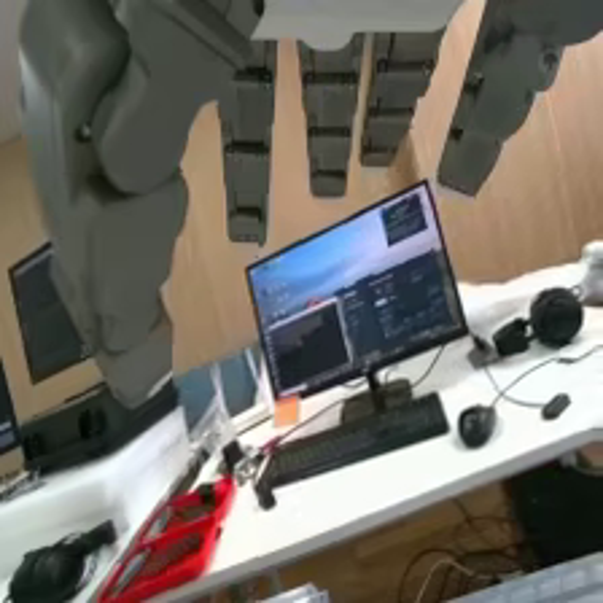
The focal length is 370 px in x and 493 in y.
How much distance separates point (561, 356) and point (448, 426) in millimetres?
308

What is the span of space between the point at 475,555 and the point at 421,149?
1725 mm

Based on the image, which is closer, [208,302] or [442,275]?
[442,275]

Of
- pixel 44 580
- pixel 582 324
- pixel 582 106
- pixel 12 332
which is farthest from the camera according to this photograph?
pixel 12 332

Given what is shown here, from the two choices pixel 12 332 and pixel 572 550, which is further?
pixel 12 332

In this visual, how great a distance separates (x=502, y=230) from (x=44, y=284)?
93.96 inches

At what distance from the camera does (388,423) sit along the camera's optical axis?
0.831m

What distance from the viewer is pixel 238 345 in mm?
2671

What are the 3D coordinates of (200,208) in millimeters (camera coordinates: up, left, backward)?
(502, 761, -2673)

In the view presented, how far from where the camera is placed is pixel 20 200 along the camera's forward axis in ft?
8.603

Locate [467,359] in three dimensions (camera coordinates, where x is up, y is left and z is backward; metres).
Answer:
(-0.124, -0.450, -1.024)

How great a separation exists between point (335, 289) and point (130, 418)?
25.63 inches

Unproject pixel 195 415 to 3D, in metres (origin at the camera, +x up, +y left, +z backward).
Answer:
(-0.586, 0.743, -2.479)

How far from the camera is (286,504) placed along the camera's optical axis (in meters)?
0.742

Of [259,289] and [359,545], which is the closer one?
[259,289]

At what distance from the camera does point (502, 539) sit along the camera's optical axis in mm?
1445

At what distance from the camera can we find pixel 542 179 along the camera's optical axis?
2289mm

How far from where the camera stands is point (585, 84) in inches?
90.59

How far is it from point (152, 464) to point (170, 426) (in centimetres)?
14.2

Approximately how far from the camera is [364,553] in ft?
5.561

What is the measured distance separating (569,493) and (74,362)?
4.688 feet

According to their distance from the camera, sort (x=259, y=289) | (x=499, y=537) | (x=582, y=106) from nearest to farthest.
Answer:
(x=259, y=289) < (x=499, y=537) < (x=582, y=106)

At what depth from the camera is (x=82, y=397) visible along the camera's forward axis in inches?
40.85
